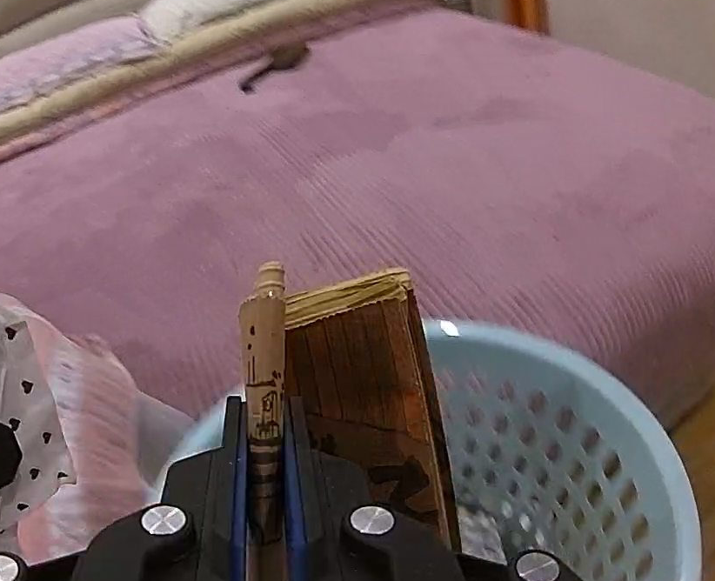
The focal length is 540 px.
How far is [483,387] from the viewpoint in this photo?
31.0 cm

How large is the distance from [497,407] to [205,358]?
0.36 metres

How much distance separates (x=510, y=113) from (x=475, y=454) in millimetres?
729

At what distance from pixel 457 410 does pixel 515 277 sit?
0.969 feet

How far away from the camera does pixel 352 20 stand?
1.54 m

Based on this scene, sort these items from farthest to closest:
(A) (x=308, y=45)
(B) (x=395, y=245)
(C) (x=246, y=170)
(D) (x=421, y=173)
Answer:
(A) (x=308, y=45) → (C) (x=246, y=170) → (D) (x=421, y=173) → (B) (x=395, y=245)

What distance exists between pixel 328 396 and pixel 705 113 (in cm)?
103.8

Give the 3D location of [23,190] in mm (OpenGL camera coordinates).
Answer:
(-779, 240, -1075)

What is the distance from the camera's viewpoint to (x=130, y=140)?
1.15m

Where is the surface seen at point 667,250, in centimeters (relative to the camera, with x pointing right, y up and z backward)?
(38.6, 4.8, -58.2)

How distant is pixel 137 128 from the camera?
121.1 cm

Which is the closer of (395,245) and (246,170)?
(395,245)

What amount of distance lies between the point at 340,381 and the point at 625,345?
0.49m

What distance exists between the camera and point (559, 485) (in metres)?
0.30

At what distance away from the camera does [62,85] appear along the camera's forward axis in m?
1.33

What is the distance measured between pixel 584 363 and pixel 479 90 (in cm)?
86.6

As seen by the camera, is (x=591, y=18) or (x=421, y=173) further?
(x=591, y=18)

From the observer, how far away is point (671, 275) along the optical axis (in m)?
0.56

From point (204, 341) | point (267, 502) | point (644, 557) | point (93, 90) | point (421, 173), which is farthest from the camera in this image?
point (93, 90)

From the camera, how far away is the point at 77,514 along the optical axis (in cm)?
23.2

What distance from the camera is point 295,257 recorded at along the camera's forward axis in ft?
2.24

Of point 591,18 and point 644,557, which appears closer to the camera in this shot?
point 644,557

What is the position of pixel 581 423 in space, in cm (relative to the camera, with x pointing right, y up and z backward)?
(12.5, -7.1, -27.2)
